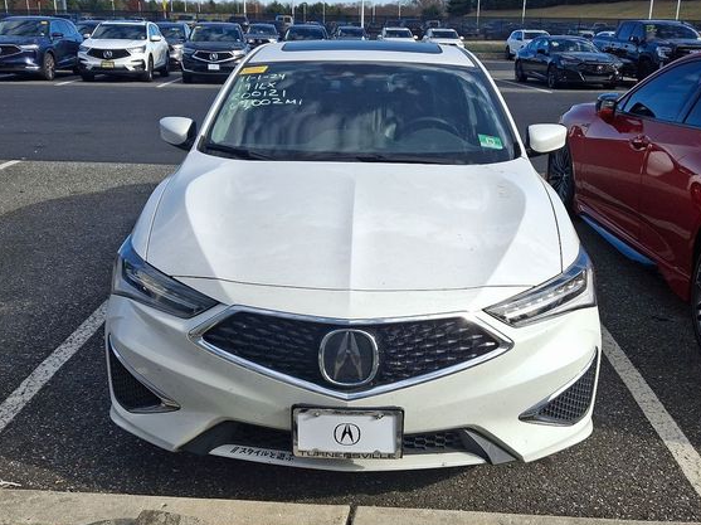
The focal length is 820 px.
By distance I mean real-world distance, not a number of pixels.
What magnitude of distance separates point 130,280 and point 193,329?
445mm

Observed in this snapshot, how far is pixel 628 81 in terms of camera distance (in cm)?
2522

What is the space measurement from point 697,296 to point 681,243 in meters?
0.36

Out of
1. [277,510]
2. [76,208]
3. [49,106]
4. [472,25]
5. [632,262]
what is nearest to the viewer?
[277,510]

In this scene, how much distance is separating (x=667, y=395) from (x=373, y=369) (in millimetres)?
2033

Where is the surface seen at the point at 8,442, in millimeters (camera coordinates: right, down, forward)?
(-1478, 777, 3485)

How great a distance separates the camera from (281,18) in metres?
65.6

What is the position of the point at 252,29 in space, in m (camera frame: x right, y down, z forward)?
(-4.13, -9.78, 34.33)

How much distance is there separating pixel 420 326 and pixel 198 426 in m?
0.87

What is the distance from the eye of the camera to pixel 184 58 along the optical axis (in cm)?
2174

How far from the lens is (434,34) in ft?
126

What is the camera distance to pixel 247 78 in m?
4.65

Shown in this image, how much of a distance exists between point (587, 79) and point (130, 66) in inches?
475

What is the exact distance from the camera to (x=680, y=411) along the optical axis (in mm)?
3937

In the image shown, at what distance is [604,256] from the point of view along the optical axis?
6417mm

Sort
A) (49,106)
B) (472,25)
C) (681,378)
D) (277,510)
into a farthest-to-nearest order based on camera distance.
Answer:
(472,25)
(49,106)
(681,378)
(277,510)

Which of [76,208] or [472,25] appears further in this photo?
[472,25]

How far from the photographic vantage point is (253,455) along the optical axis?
288 centimetres

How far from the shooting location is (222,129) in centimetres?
437

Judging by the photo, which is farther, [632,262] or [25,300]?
[632,262]

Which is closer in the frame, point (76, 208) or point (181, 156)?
point (76, 208)

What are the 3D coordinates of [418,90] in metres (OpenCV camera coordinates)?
(0.37, -0.94, 4.49)

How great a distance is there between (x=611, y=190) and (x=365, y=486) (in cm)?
337
